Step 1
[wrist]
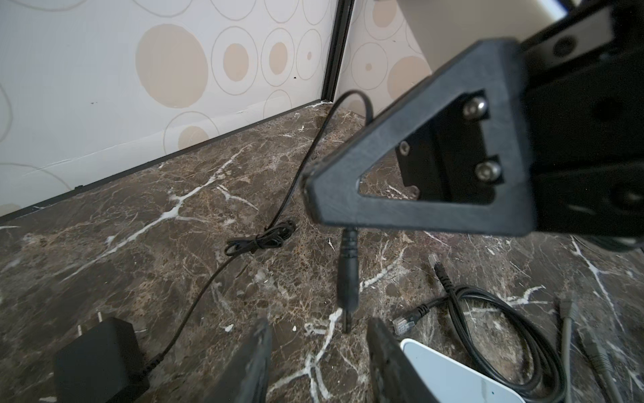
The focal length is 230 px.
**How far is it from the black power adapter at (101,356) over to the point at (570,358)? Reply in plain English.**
The distance is about 16.4 inches.

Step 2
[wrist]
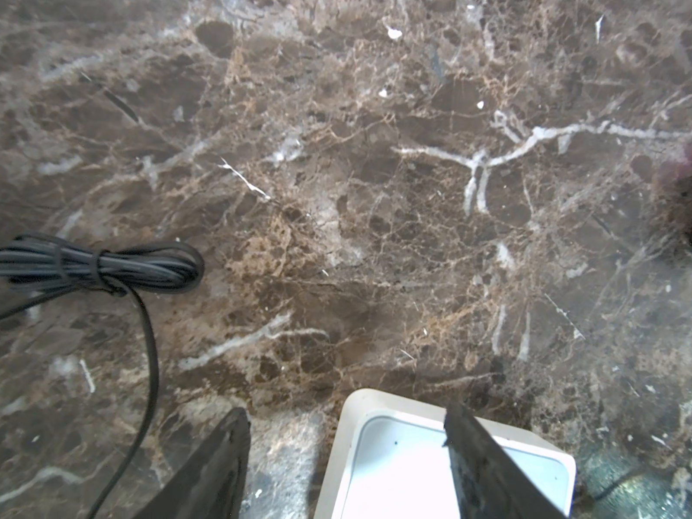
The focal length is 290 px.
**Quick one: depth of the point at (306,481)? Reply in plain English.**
I'd estimate 4.9 inches.

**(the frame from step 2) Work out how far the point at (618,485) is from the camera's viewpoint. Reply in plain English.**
Estimated at 6.2 inches.

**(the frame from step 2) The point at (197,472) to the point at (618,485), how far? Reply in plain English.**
approx 8.4 inches

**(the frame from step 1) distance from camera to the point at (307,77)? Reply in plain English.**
About 23.4 inches from the camera.

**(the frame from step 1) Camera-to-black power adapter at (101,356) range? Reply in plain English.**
Depth: 5.9 inches.

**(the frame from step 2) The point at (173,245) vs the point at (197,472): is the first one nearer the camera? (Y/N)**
N

